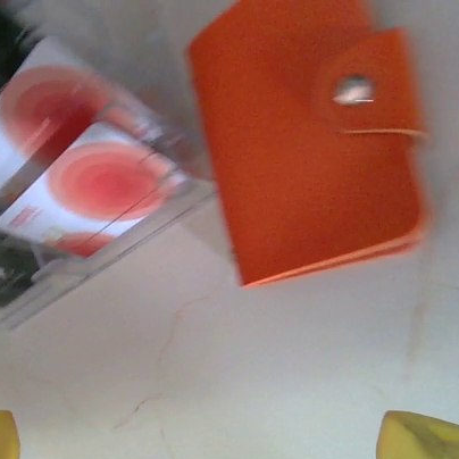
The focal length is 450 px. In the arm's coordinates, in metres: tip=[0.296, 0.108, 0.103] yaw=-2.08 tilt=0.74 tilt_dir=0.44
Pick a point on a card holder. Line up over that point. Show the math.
Card holder: at (314, 136)
Spot straight below the gripper: (342, 352)
Offset right in the picture ≈ -0.006 m
Offset up in the picture ≈ 0.076 m
Picture right, in the arm's axes = (cos(yaw), sin(yaw)) = (cos(-2.08), sin(-2.08)) = (-0.487, -0.873)
Picture up, in the arm's axes = (-sin(yaw), cos(yaw)) = (0.873, -0.487)
Move = offset right * picture right + offset up * picture up = -0.006 * (-0.487, -0.873) + 0.076 * (0.873, -0.487) = (0.069, -0.032) m
Goal = tip + move = (0.296, 0.108) + (0.069, -0.032) = (0.365, 0.076) m
Length of the move = sqrt(0.069^2 + (-0.032)^2) = 0.076 m
Lined up before the move (within 0.02 m)? 0.076 >= 0.02, so no
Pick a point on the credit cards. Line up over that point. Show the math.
Credit cards: at (24, 170)
Spot straight below the gripper: (342, 352)
Offset right in the picture ≈ -0.126 m
Offset up in the picture ≈ 0.072 m
Picture right, in the arm's axes = (cos(yaw), sin(yaw)) = (cos(-2.08), sin(-2.08)) = (-0.487, -0.873)
Picture up, in the arm's axes = (-sin(yaw), cos(yaw)) = (0.873, -0.487)
Move = offset right * picture right + offset up * picture up = -0.126 * (-0.487, -0.873) + 0.072 * (0.873, -0.487) = (0.124, 0.075) m
Goal = tip + move = (0.296, 0.108) + (0.124, 0.075) = (0.420, 0.183) m
Length of the move = sqrt(0.124^2 + 0.075^2) = 0.145 m
Lined up before the move (within 0.02 m)? 0.145 >= 0.02, so no
